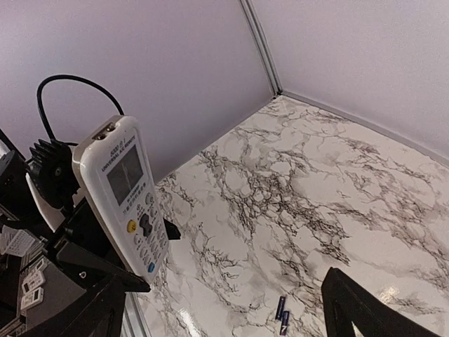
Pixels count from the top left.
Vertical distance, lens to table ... 42.4cm
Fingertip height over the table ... 33.0cm
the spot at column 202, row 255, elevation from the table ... 0.0cm
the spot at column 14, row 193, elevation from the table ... 37.1cm
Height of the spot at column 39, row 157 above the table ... 39.1cm
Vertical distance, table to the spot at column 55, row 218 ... 33.7cm
